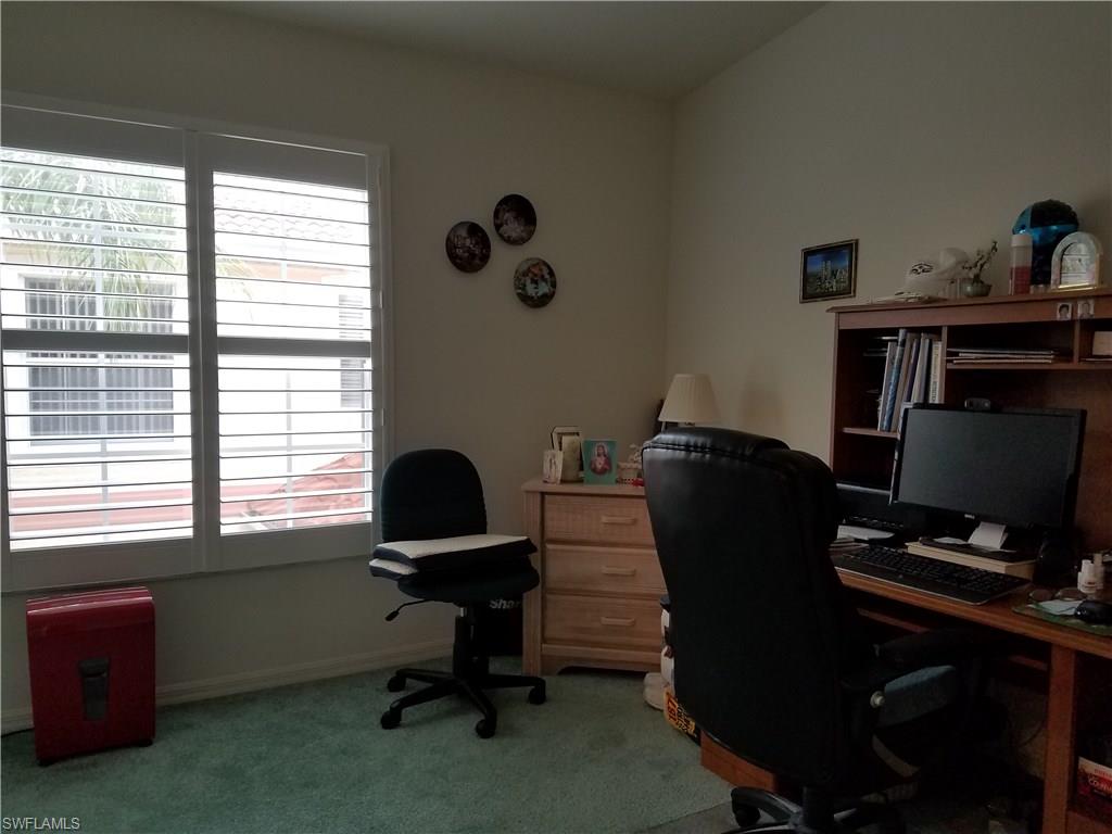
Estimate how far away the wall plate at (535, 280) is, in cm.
367.3
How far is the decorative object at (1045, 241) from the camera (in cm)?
231.7
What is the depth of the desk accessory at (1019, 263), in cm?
228.2
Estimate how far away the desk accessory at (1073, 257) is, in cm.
218.6
